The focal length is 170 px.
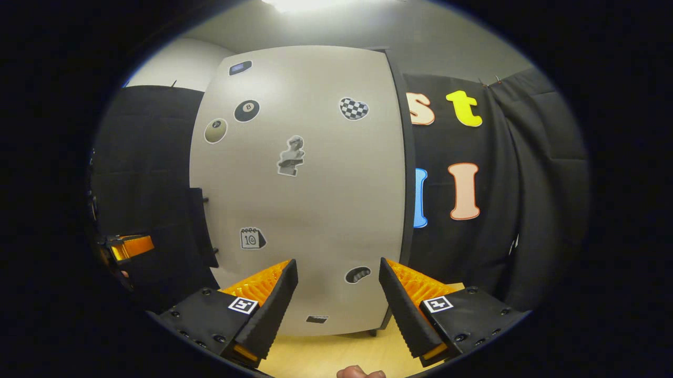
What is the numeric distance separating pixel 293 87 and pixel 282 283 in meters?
0.285

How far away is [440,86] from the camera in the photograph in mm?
630

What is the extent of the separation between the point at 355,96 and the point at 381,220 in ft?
0.755

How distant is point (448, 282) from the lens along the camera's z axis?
62.5 centimetres

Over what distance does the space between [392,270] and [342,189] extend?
15.0 cm

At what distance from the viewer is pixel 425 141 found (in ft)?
2.237

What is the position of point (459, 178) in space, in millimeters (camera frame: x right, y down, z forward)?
(568, -78, 632)

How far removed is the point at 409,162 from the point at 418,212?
0.534m

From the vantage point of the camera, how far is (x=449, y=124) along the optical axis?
0.638 meters

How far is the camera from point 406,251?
26.9cm

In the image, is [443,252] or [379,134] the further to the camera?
[443,252]

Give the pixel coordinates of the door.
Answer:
(299, 184)

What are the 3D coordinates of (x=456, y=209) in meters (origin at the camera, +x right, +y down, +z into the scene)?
(0.547, 0.085, 0.637)

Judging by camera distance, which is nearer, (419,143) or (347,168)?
(347,168)

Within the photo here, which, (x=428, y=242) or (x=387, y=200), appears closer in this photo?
(x=387, y=200)

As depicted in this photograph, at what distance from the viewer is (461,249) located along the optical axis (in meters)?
0.617

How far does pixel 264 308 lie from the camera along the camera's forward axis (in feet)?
0.210

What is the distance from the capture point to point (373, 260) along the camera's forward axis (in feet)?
0.862
